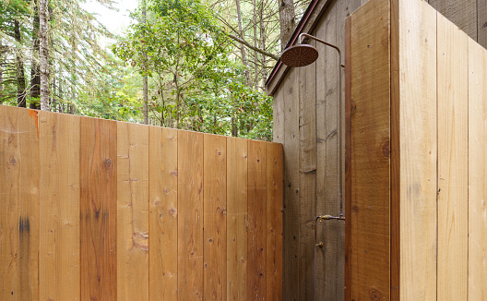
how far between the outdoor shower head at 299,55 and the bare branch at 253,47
2.90 metres.
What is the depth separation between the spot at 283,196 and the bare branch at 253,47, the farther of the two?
2.11 metres.
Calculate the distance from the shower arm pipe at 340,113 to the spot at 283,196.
0.85 metres.
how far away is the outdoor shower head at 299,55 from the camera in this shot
1.71 metres.
